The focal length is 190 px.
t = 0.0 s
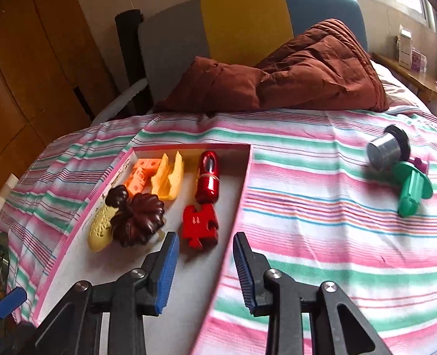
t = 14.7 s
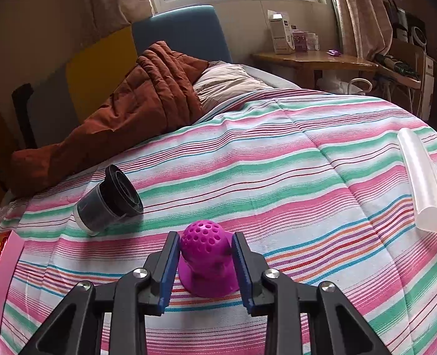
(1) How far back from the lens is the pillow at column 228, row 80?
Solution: approx. 428 millimetres
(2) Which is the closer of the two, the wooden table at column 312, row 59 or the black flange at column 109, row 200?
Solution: the black flange
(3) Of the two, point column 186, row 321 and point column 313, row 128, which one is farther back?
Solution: point column 313, row 128
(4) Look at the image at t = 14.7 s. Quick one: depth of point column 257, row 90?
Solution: approx. 353 millimetres
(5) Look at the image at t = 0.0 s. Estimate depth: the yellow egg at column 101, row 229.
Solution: approx. 179 millimetres
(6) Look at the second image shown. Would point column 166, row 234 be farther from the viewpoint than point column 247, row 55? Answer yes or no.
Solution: no
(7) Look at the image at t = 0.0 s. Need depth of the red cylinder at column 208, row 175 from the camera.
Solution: approx. 204 millimetres
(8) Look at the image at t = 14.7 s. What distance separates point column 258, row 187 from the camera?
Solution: approx. 183 millimetres
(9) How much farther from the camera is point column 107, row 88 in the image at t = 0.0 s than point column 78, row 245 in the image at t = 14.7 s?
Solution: 986 millimetres
